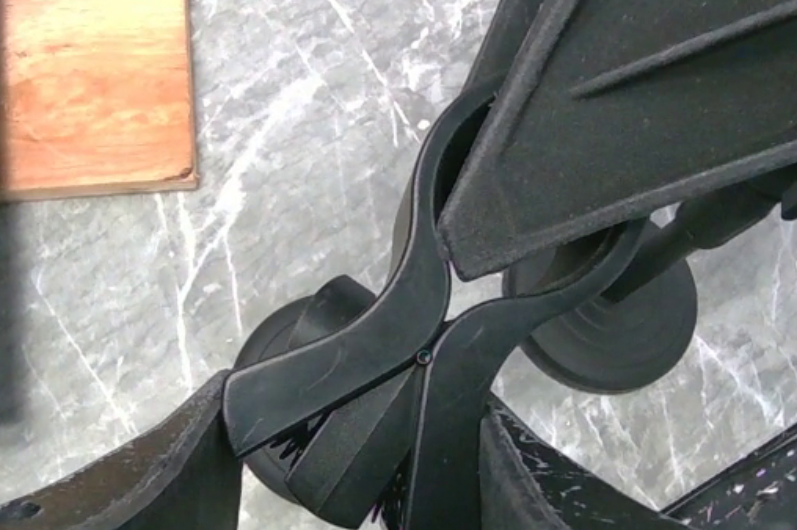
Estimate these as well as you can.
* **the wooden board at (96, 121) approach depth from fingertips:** 232 mm.
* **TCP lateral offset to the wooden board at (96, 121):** Left: 158 mm.
